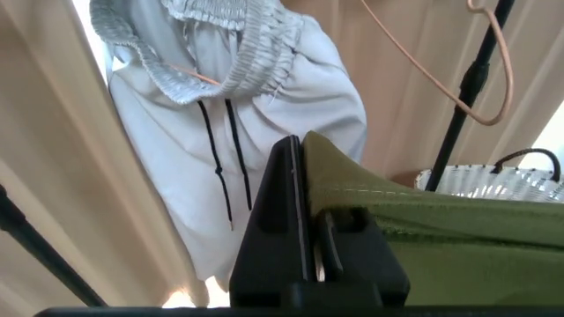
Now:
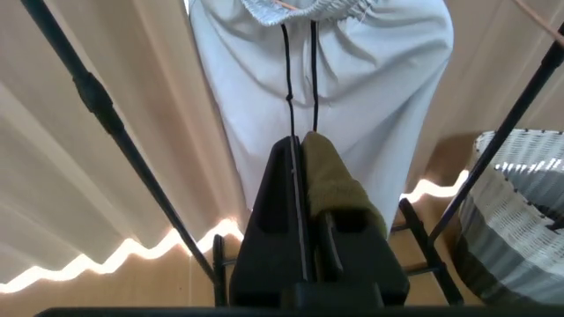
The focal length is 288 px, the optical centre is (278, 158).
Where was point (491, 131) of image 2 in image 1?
[427, 170]
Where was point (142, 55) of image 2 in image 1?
[57, 131]
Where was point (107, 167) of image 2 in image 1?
[21, 256]
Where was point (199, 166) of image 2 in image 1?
[138, 239]
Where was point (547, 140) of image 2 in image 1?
[475, 173]
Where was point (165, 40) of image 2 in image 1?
[84, 113]
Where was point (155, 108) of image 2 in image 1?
[78, 184]
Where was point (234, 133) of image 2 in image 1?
[169, 205]
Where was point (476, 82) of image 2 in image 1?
[406, 126]
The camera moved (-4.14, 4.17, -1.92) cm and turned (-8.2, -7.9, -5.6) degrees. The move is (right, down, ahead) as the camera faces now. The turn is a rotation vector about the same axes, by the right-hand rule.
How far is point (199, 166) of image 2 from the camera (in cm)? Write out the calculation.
Same point in image 1: (138, 239)
Lens distortion: small
Without the rotation = (138, 239) rotated by (8.2, 7.9, 5.6) degrees = (182, 182)
Parallax in x = 182 - 199 = -17 px
Pixels from centre = 182 - 278 = -96 px
Depth = (focal length × move right - pixels from centre × move ahead) / parallax = (288 × (-4.14) - (-96) × (-1.92)) / (-17) = (-1192.32 - 184.32) / (-17) = -1376.64 / (-17) = 81.0 cm
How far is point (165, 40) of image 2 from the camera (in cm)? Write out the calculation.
Same point in image 1: (84, 113)
Lens distortion: small
Without the rotation = (84, 113) rotated by (8.2, 7.9, 5.6) degrees = (138, 58)
Parallax in x = 138 - 165 = -27 px
Pixels from centre = 138 - 278 = -140 px
Depth = (focal length × move right - pixels from centre × move ahead) / parallax = (288 × (-4.14) - (-140) × (-1.92)) / (-27) = (-1192.32 - 268.8) / (-27) = -1461.12 / (-27) = 54.1 cm
